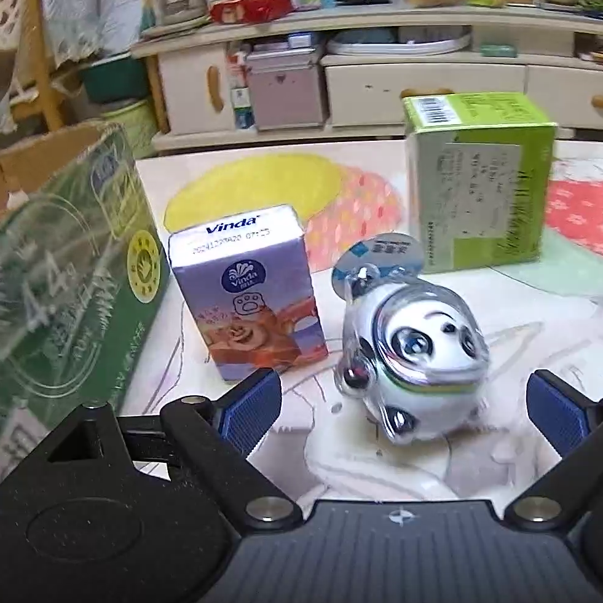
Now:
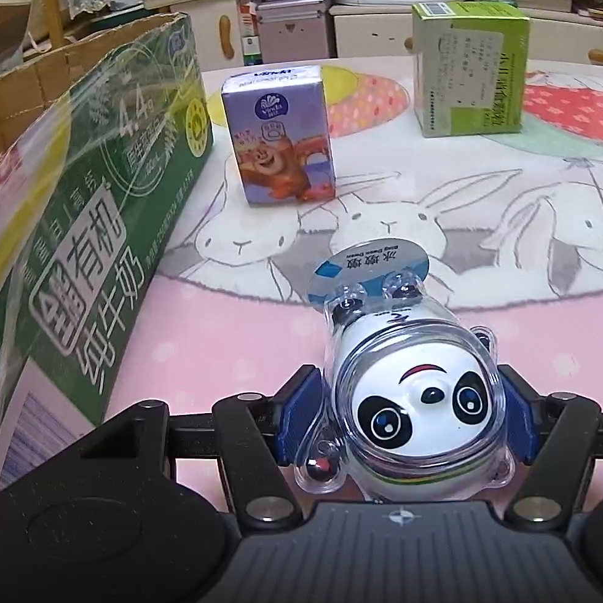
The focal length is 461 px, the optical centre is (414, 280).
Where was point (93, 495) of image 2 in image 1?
on the gripper
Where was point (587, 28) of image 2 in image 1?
[590, 74]
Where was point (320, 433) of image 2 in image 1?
out of view
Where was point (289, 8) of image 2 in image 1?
[279, 58]
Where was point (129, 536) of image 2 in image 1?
on the gripper
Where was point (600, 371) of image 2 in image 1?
out of view
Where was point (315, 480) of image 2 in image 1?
out of view
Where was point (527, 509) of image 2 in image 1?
on the gripper
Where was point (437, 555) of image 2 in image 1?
on the gripper
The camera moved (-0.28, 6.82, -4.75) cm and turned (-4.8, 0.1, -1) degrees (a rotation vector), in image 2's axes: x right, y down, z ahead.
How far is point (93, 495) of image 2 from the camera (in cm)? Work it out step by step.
In image 1: it moves with the camera, so can't triangulate
Depth ≈ 5.3 cm
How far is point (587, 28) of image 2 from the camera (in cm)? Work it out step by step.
In image 1: (590, 74)
Lens distortion: too large to triangulate
Depth ≈ 102.0 cm
